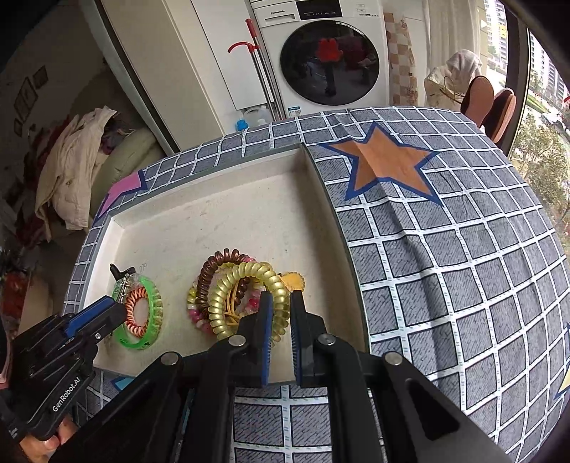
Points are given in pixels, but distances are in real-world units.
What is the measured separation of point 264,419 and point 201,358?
0.301 feet

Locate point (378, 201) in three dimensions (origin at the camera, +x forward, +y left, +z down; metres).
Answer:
(0.191, -0.095, -0.040)

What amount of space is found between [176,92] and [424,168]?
95.8 centimetres

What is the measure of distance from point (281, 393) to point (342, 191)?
18.9 centimetres

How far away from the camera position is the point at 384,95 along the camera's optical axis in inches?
35.26

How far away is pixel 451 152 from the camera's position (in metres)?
0.205

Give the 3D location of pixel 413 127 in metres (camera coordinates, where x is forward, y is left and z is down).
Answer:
(0.245, -0.199, -0.172)

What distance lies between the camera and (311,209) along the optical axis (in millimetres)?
204

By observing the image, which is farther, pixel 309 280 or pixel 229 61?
pixel 229 61

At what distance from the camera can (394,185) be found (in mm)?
197

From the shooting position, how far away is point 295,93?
944 mm

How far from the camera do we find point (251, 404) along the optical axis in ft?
0.411

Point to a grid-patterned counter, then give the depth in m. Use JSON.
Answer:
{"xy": [463, 267], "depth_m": 0.136}

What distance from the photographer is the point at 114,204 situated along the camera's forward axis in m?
0.345

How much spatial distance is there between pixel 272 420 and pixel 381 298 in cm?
11.8

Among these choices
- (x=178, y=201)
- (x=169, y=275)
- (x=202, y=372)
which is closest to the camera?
(x=202, y=372)

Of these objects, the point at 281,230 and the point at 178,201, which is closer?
the point at 281,230

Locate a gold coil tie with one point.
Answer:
[246, 291]

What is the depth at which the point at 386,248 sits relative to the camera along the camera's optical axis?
0.165 m
